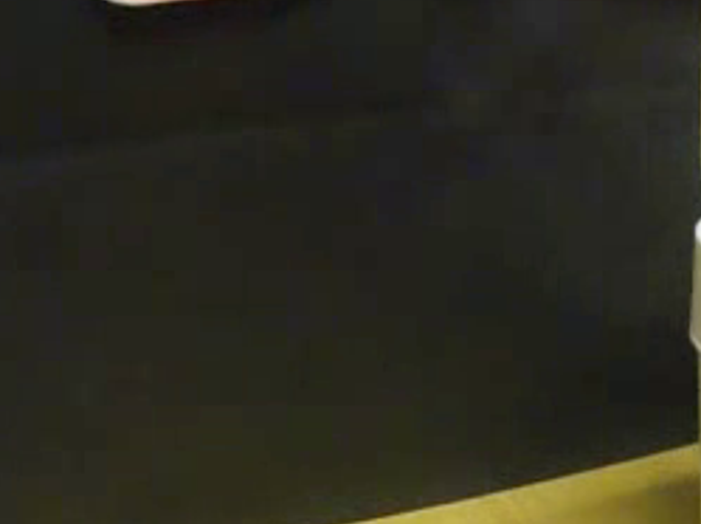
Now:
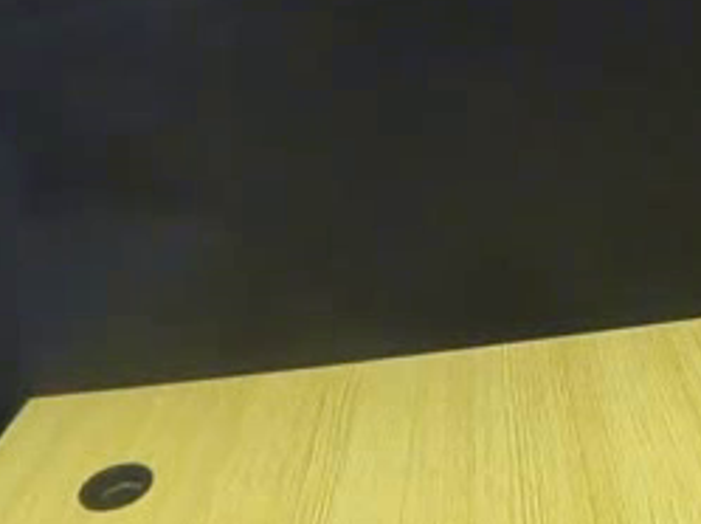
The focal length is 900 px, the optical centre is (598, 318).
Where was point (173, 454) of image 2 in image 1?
out of view
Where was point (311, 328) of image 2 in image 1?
out of view
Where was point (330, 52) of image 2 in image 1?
out of view
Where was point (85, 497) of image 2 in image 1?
out of view
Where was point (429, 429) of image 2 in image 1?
out of view
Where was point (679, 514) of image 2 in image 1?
out of view
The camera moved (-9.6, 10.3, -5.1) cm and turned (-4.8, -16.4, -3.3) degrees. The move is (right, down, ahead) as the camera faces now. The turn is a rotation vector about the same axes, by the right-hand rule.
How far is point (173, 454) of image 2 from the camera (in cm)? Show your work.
In image 1: out of view, so can't triangulate
Depth by eye ≈ 56.0 cm
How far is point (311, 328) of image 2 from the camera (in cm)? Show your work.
In image 1: out of view, so can't triangulate
Depth by eye ≈ 60.2 cm
